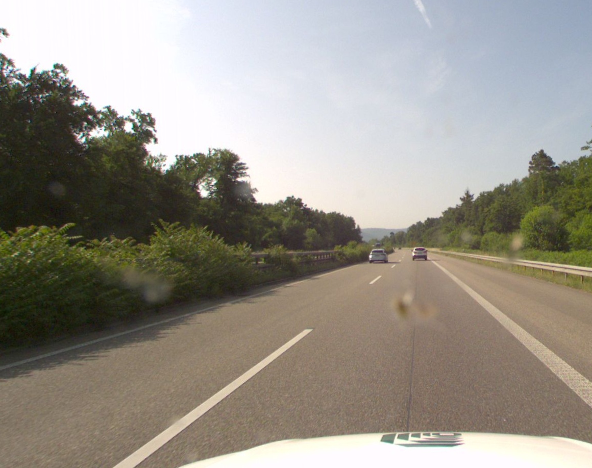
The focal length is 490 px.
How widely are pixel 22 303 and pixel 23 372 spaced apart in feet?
7.00

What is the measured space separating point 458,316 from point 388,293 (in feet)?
20.5

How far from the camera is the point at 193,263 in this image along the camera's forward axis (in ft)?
55.8

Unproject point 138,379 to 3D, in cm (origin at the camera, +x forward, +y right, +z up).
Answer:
(657, -178, -175)

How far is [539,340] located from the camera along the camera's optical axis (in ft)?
24.0

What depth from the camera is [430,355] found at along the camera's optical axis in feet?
22.2

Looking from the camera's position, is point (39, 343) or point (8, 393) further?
point (39, 343)

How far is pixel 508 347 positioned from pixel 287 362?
324cm

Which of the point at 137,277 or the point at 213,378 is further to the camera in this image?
the point at 137,277

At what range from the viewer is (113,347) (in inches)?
351

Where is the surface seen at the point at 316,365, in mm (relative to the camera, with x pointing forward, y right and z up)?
(6686, 324, -1732)

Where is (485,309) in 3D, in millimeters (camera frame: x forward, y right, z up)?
(11381, 4646, -1826)

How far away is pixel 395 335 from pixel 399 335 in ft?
0.30

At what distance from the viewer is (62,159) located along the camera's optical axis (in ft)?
148

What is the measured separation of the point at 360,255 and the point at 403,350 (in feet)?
165

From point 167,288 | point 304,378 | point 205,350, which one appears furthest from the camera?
point 167,288

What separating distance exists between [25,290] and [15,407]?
409 cm

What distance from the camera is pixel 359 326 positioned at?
9.75 metres

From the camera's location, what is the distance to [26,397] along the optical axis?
5967 millimetres

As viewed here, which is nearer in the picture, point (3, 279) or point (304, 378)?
point (304, 378)

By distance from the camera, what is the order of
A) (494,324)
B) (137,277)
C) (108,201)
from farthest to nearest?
1. (108,201)
2. (137,277)
3. (494,324)

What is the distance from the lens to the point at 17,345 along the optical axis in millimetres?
9315

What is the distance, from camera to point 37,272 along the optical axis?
10.1 meters
